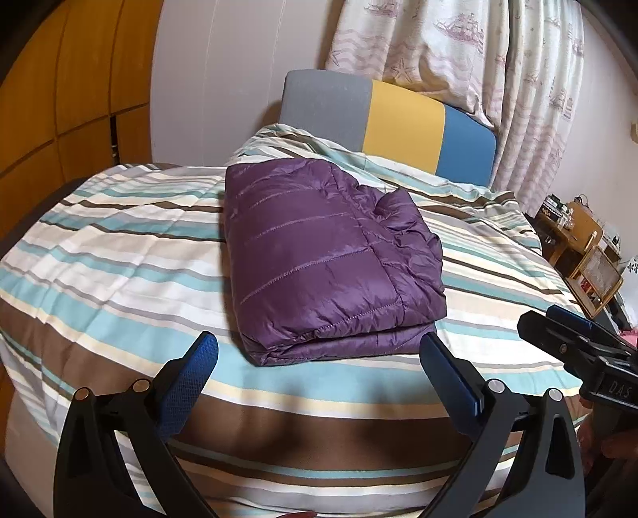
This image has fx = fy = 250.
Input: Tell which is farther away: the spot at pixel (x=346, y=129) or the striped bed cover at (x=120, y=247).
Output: The spot at pixel (x=346, y=129).
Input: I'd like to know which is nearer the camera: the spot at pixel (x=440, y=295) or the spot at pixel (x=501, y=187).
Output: The spot at pixel (x=440, y=295).
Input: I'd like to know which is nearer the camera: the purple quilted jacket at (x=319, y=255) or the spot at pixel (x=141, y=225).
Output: The purple quilted jacket at (x=319, y=255).
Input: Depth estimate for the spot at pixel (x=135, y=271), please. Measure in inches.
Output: About 10.6 inches.
